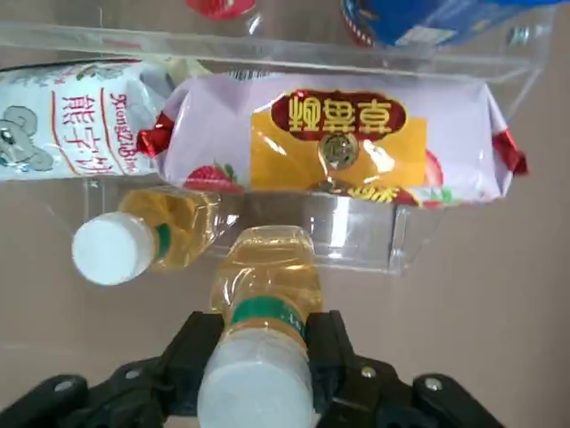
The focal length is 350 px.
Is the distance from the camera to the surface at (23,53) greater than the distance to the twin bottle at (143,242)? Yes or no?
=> yes
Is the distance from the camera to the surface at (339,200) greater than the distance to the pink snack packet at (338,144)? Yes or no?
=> yes
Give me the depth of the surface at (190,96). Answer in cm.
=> roughly 16.1 cm
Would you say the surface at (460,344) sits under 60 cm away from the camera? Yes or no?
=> yes
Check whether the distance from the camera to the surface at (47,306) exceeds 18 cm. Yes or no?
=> yes
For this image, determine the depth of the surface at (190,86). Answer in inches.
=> roughly 6.4 in
